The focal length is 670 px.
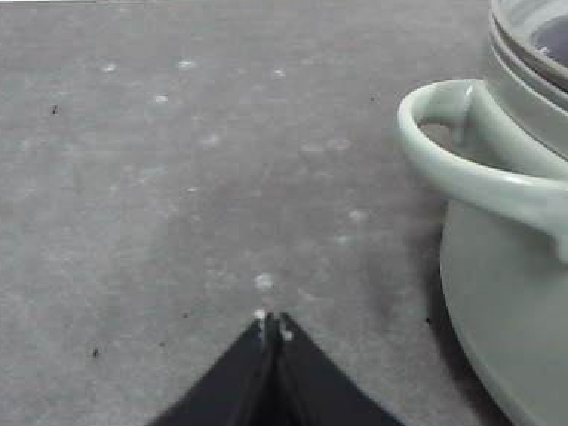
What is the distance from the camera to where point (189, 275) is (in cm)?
33.6

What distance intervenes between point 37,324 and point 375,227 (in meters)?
0.177

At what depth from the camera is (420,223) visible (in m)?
0.367

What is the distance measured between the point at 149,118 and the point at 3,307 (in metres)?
0.204

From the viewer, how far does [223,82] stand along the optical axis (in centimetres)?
53.4

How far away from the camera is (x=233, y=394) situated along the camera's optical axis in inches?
3.81

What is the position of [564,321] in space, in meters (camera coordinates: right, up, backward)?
(0.079, -0.031, -0.193)

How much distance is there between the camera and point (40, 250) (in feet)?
1.162

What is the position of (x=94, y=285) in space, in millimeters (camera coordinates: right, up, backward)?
(-93, -36, -330)

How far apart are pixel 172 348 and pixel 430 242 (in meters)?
0.145

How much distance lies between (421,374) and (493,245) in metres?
0.083

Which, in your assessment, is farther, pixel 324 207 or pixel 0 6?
pixel 0 6

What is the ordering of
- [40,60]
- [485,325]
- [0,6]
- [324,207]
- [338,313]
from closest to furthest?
[485,325]
[338,313]
[324,207]
[40,60]
[0,6]

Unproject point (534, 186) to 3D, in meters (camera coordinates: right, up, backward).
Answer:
(0.063, 0.007, -0.170)

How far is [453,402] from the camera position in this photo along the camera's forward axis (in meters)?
0.267

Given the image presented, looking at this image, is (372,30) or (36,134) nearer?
(36,134)

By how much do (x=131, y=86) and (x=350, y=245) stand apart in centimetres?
26.3

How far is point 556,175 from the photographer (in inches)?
6.89

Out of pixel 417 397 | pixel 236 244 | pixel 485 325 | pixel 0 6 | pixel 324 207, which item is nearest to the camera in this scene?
pixel 485 325

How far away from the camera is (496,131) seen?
7.93 inches

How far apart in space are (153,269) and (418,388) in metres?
0.143

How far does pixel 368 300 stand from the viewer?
1.040 feet

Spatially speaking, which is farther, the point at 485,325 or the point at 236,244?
the point at 236,244
